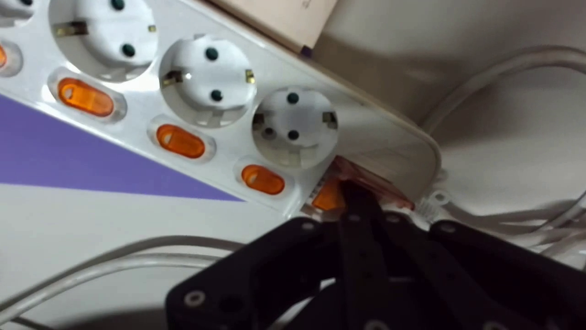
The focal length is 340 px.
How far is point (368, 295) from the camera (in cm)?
7.9
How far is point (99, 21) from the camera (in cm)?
14.3
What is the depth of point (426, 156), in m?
0.16
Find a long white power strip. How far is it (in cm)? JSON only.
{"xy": [147, 70], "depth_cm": 13.7}
